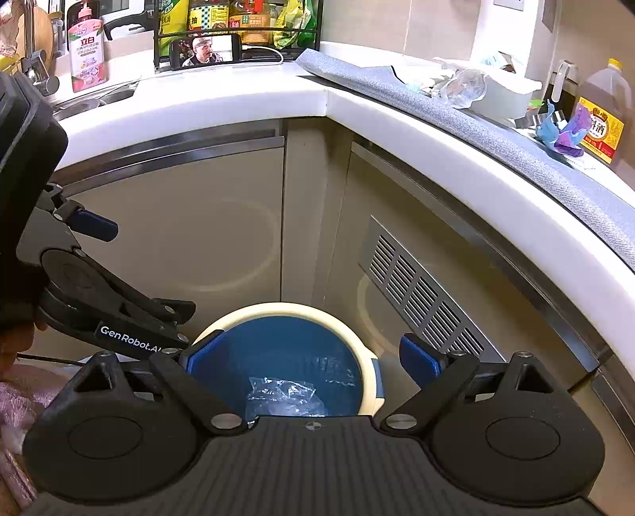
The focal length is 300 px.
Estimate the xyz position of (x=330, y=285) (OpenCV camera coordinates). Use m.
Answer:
(0.028, 0.035, 0.520)

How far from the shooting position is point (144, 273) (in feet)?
1.224

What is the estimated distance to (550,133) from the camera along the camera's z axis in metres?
0.246

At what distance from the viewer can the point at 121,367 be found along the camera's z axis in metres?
0.075

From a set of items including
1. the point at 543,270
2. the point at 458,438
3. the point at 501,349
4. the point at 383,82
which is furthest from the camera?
the point at 383,82

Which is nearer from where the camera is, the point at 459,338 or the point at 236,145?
the point at 459,338

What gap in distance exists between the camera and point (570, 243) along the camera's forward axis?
0.444 ft

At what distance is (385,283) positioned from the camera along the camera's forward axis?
1.209 feet

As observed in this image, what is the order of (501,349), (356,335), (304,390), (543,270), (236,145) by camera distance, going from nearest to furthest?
1. (543,270)
2. (501,349)
3. (236,145)
4. (356,335)
5. (304,390)

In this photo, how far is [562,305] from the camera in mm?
159

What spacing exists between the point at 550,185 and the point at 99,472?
0.863 feet

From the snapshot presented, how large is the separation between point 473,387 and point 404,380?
332 mm

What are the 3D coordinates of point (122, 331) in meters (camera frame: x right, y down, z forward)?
(-0.084, 0.029, 0.108)

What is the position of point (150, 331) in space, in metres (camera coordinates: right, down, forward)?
(-0.076, 0.030, 0.120)

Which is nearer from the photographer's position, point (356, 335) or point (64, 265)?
point (64, 265)

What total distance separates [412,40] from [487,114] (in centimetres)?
24.6

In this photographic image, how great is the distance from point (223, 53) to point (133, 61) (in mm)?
301

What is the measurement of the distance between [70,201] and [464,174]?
0.993 feet

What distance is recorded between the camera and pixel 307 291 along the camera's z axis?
1.932ft

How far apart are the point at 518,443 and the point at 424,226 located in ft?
0.860

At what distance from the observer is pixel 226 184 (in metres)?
0.357

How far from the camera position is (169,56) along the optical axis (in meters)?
0.473

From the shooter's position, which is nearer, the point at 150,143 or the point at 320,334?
the point at 150,143
